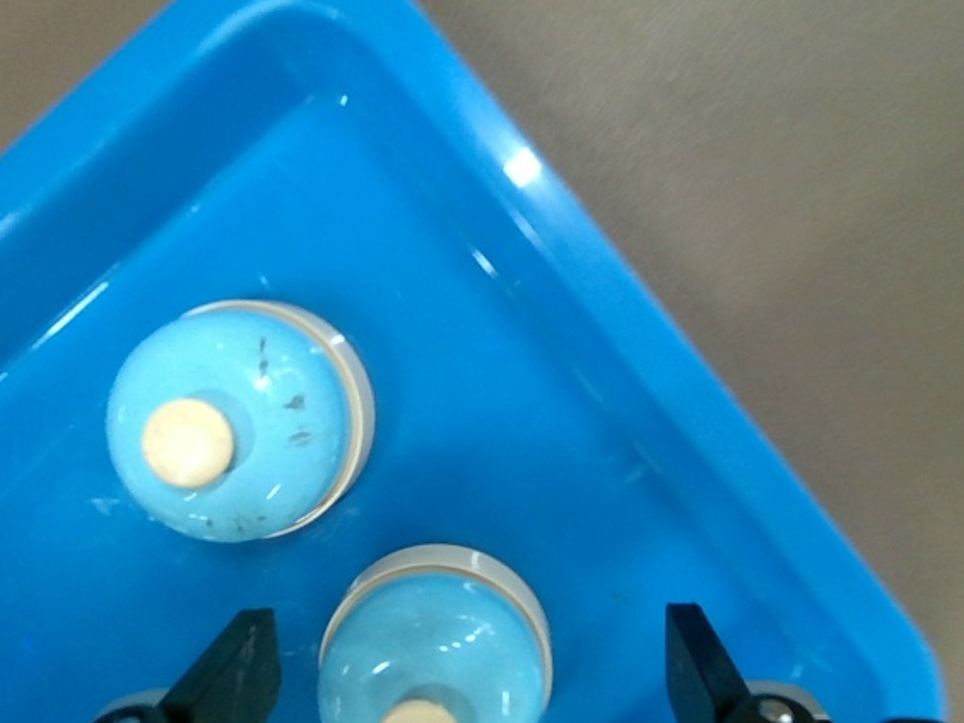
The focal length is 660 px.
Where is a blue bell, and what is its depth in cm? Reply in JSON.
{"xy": [434, 675], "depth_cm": 15.7}
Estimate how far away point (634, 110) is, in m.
0.182
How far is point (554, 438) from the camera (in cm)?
18.7
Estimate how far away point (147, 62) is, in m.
0.149
